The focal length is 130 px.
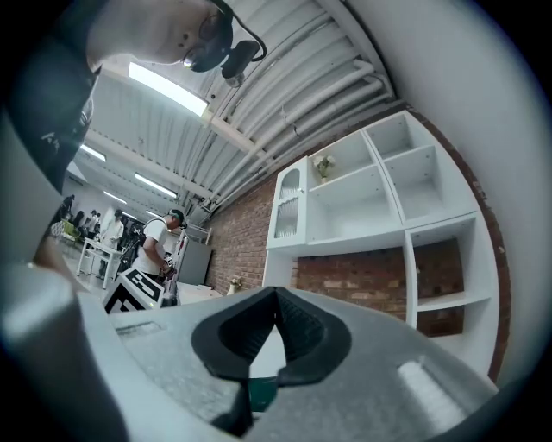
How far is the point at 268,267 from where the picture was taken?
774 mm

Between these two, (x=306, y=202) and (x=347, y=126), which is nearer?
(x=306, y=202)

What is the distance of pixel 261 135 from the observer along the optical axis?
1.742 m

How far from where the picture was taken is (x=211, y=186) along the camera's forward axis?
306.4 cm

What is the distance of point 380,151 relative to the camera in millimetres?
668

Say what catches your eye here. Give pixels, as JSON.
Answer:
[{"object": "person", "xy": [159, 245]}]

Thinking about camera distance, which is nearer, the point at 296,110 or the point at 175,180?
the point at 296,110

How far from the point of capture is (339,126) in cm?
114.6

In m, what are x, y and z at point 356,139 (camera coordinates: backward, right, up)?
(-0.661, 0.495, 0.507)

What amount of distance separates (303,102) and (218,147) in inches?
61.02

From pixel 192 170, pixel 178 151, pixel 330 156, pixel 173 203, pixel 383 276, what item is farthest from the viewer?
pixel 173 203

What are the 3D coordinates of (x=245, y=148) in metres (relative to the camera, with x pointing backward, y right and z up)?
(-1.730, -0.465, 1.060)

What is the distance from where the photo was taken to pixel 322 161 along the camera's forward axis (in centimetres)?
77.8

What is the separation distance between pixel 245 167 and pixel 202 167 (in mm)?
1198

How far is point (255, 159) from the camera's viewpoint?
1.872 meters

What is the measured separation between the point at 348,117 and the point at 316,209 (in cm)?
114.4

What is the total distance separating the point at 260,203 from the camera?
71.30 inches

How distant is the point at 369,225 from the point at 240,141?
1874 mm
